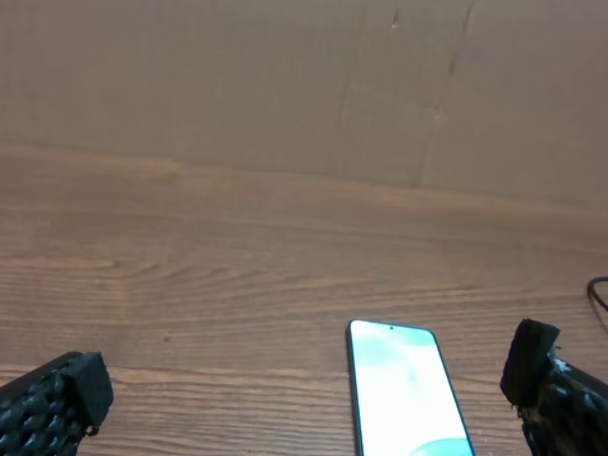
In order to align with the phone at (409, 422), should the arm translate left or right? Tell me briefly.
Horizontally, the phone at (409, 422) is offset from the gripper to the right.
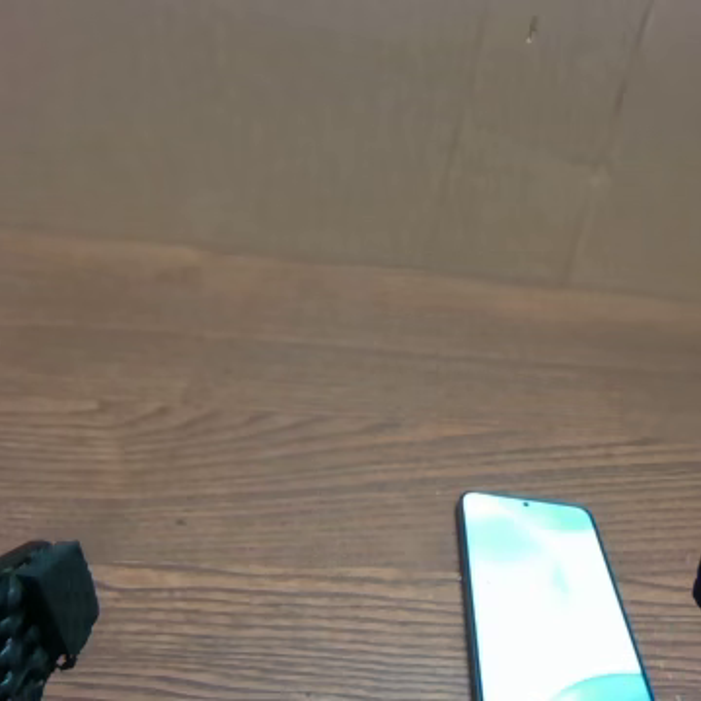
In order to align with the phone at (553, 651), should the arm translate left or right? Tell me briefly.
Horizontally, the phone at (553, 651) is offset from the gripper to the right.
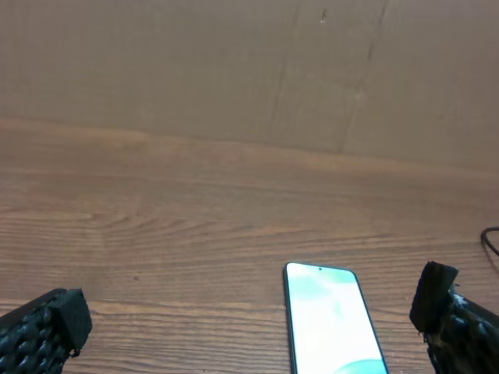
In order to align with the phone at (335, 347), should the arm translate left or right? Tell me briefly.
Horizontally, the phone at (335, 347) is offset from the gripper to the right.
